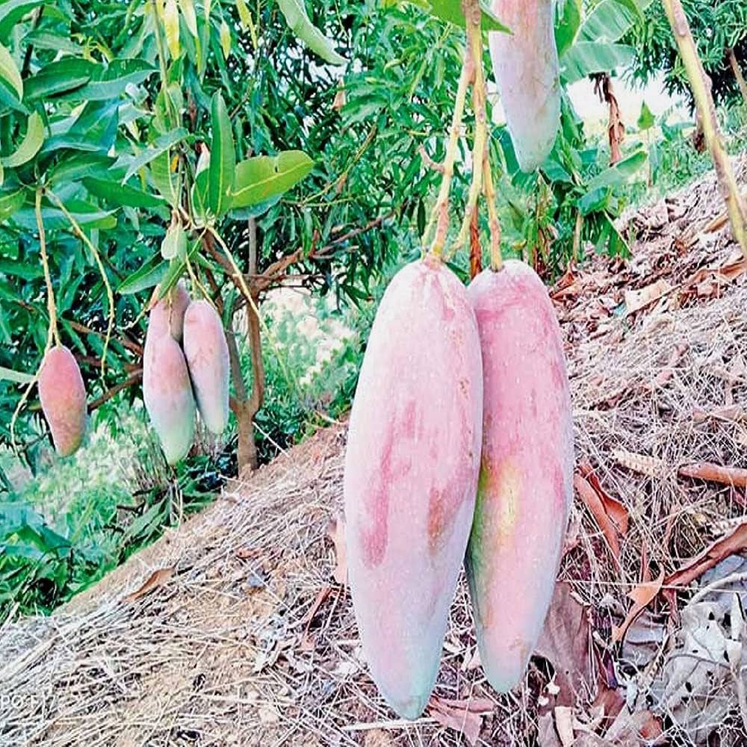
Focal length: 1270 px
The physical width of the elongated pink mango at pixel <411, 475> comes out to 5.6cm.
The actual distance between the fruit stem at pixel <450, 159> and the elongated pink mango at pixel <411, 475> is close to 13.7cm.
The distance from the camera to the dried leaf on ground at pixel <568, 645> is 124.2cm.
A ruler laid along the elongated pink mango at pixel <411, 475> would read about 19.8cm.
